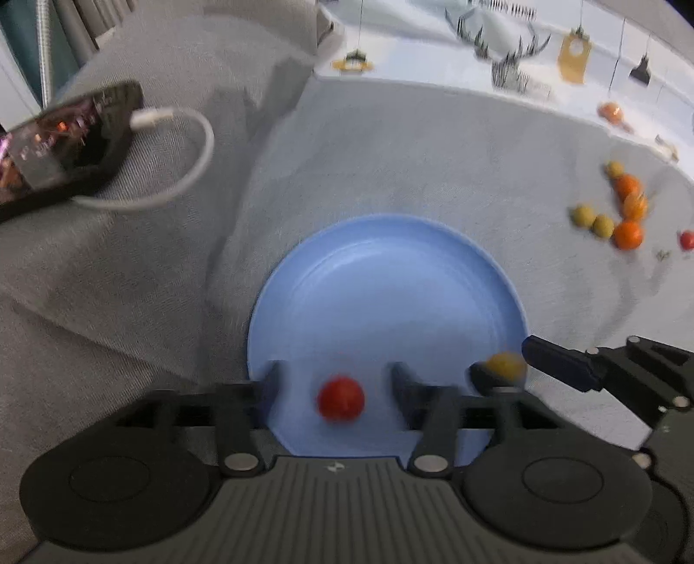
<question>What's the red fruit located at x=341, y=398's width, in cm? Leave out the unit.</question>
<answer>3.1</answer>
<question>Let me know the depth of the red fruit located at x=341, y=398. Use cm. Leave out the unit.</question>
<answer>19.2</answer>
